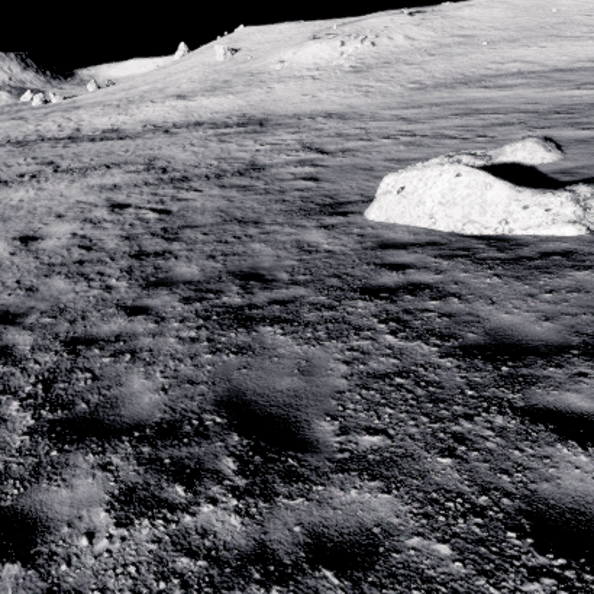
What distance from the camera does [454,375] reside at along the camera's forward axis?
4.33m

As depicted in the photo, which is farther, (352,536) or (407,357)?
(407,357)

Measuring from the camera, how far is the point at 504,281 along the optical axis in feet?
20.3

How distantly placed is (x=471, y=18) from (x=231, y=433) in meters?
68.2

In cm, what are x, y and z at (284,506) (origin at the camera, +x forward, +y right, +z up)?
(319, -8, -142)

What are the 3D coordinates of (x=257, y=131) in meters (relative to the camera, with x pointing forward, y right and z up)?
(27.81, -2.42, 10.08)

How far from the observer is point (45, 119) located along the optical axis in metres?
53.9

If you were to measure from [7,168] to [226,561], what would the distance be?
95.0ft

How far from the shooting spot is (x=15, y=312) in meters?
7.88

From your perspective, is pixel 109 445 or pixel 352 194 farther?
pixel 352 194

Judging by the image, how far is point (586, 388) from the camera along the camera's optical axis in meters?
3.87

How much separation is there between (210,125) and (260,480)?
110ft

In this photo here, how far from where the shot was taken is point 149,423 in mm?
4297

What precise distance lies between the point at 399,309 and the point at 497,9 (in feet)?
225

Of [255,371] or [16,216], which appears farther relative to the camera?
[16,216]

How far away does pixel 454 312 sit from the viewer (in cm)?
555

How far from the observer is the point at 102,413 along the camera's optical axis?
4570mm

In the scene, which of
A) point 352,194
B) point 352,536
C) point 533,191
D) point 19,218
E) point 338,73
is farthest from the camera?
point 338,73

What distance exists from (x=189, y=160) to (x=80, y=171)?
537 cm

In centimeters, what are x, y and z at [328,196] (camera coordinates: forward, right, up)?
(1297, 87, 285)

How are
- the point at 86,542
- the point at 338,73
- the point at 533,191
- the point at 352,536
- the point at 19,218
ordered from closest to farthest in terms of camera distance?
the point at 352,536 → the point at 86,542 → the point at 533,191 → the point at 19,218 → the point at 338,73

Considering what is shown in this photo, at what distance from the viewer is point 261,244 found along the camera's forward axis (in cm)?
970

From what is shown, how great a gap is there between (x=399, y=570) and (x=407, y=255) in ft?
18.9
